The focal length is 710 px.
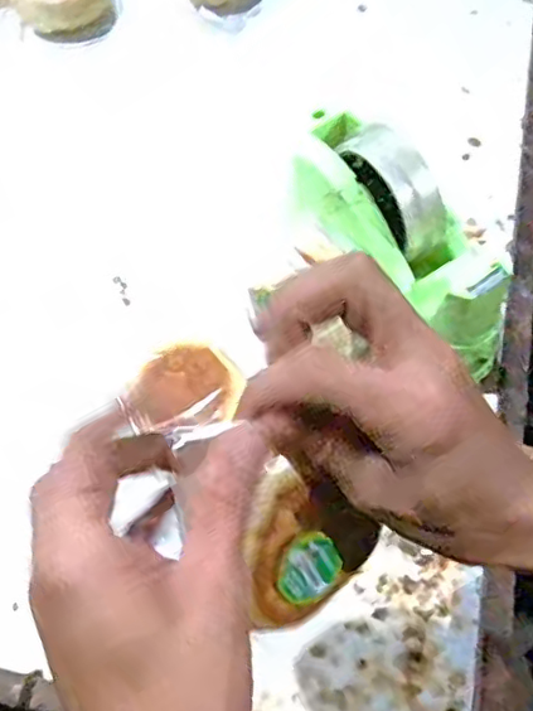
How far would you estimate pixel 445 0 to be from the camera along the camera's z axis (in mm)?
688

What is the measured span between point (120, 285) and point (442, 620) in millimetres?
331

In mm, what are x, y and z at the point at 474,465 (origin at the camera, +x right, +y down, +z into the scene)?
(75, 40, 256)

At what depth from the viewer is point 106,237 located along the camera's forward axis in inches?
22.56

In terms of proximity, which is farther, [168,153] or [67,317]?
[168,153]

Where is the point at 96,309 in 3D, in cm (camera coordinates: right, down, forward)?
(-13.1, -3.5, 54.2)

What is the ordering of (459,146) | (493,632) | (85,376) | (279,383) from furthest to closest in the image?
(459,146) > (85,376) > (493,632) > (279,383)

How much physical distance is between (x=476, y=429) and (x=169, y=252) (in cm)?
35.1

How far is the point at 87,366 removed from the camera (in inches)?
20.37

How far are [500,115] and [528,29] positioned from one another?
11.7 cm

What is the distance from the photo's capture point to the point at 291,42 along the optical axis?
0.669 meters

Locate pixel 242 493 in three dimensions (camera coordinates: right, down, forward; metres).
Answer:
(-0.008, 0.046, 0.235)

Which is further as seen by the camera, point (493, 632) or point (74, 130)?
point (74, 130)

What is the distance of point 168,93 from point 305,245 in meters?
0.271

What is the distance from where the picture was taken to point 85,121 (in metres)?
0.636

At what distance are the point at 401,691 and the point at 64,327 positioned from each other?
34.1cm

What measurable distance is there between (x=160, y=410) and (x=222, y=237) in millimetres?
153

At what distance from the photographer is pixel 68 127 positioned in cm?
63.3

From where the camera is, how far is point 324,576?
0.293 metres

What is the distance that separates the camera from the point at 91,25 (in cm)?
65.9

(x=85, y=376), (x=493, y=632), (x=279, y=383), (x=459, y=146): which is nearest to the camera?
(x=279, y=383)

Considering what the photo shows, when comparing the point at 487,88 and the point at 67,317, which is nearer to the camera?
the point at 67,317

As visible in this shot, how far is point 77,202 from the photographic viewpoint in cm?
59.1
